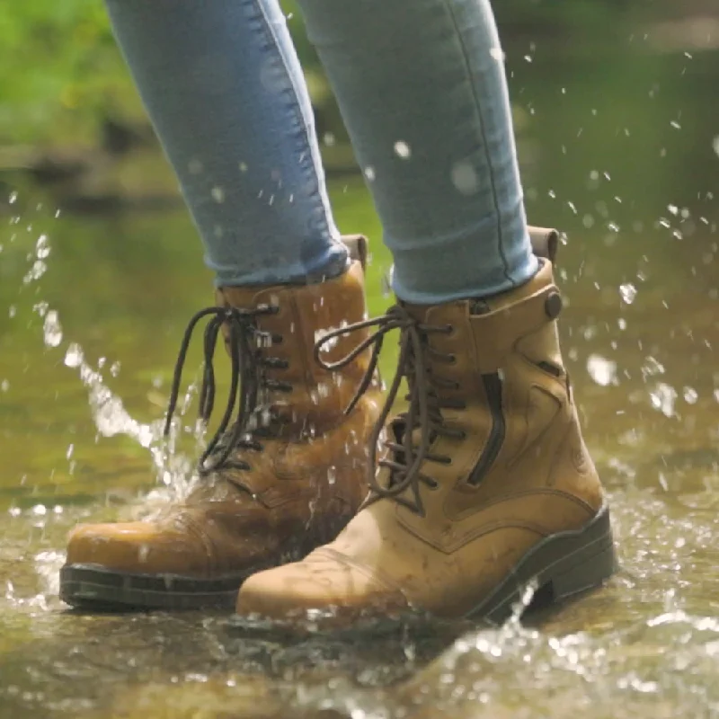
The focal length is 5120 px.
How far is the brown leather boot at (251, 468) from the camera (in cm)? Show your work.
Opposite edges: (361, 234), (148, 608)
Physical size ≈ 28.4 cm
Size in pixels = √((361 − 148)² + (608 − 234)²) = 430 px
Depth = focal length × physical size / size in pixels = 5120 × 28.4 / 430 = 338.2 cm
